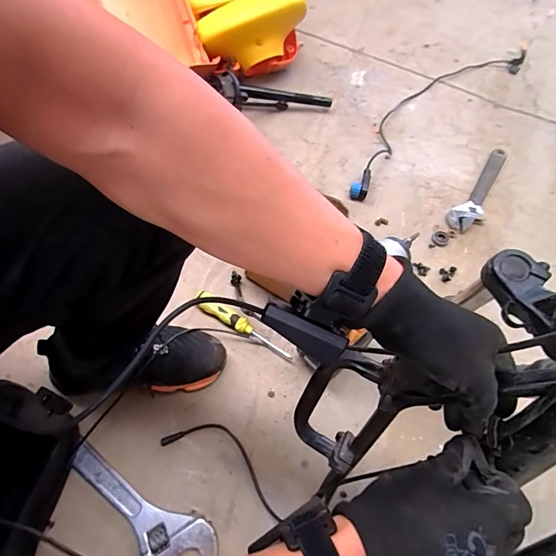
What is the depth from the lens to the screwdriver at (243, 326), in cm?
67.9
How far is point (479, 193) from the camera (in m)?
0.866
